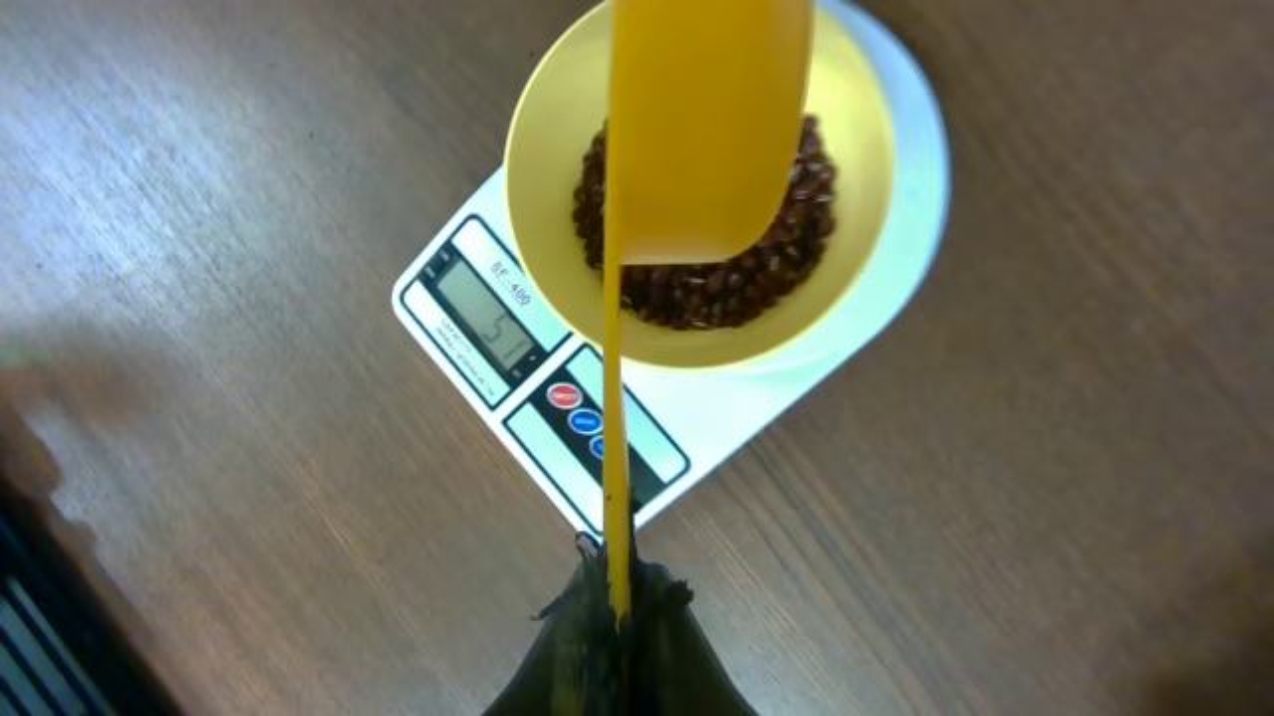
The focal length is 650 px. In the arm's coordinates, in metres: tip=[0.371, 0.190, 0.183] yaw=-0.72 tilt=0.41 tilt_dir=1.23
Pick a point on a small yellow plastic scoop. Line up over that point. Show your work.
Small yellow plastic scoop: at (697, 199)
Going straight down, the gripper lands at: (700, 424)
Gap right in the image ≈ 0.009 m
Gap up in the image ≈ 0.060 m
Image right, in the arm's axes = (cos(yaw), sin(yaw)) = (cos(-0.72), sin(-0.72)) = (0.752, -0.659)
Image up, in the arm's axes = (-sin(yaw), cos(yaw)) = (0.659, 0.752)
Move = gap right · image right + gap up · image up = 0.009 · (0.752, -0.659) + 0.060 · (0.659, 0.752) = (0.046, 0.039) m
New position = tip + move = (0.371, 0.190) + (0.046, 0.039) = (0.417, 0.229) m
Distance to move = √(0.046² + 0.039²) = 0.060 m
Lined up before moving (within 0.02 m)? 0.060 ≥ 0.02, so no
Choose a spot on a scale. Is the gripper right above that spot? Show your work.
Scale: at (520, 364)
Going straight down, the gripper lands at: (700, 424)
Gap right in the image ≈ -0.079 m
Gap up in the image ≈ 0.023 m
Image right, in the arm's axes = (cos(yaw), sin(yaw)) = (cos(-0.72), sin(-0.72)) = (0.752, -0.659)
Image up, in the arm's axes = (-sin(yaw), cos(yaw)) = (0.659, 0.752)
Move = gap right · image right + gap up · image up = -0.079 · (0.752, -0.659) + 0.023 · (0.659, 0.752) = (-0.044, 0.069) m
New position = tip + move = (0.371, 0.190) + (-0.044, 0.069) = (0.327, 0.259) m
Distance to move = √((-0.044)² + 0.069²) = 0.082 m
Lined up (within 0.02 m)? 0.082 ≥ 0.02, so no
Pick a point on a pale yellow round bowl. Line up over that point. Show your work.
Pale yellow round bowl: at (560, 116)
Going straight down, the gripper lands at: (700, 424)
Gap right in the image ≈ -0.045 m
Gap up in the image ≈ 0.111 m
Image right, in the arm's axes = (cos(yaw), sin(yaw)) = (cos(-0.72), sin(-0.72)) = (0.752, -0.659)
Image up, in the arm's axes = (-sin(yaw), cos(yaw)) = (0.659, 0.752)
Move = gap right · image right + gap up · image up = -0.045 · (0.752, -0.659) + 0.111 · (0.659, 0.752) = (0.039, 0.113) m
New position = tip + move = (0.371, 0.190) + (0.039, 0.113) = (0.410, 0.303) m
Distance to move = √(0.039² + 0.113²) = 0.120 m
Lined up before moving (within 0.02 m)? 0.120 ≥ 0.02, so no
